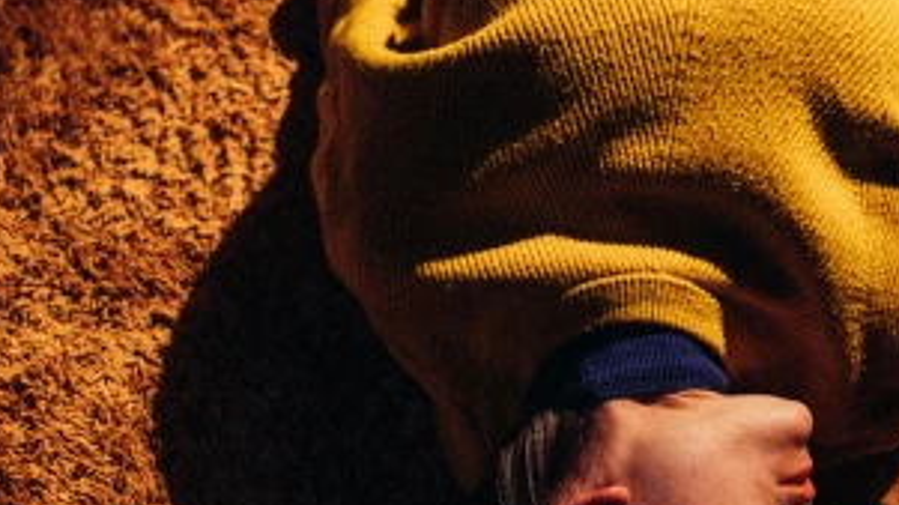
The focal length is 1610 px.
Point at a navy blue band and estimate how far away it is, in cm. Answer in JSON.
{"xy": [625, 369], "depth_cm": 111.0}
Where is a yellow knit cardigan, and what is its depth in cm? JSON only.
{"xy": [685, 103], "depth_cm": 112.0}
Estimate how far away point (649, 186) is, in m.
1.124
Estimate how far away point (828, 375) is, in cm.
119.3
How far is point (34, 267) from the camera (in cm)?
136.6
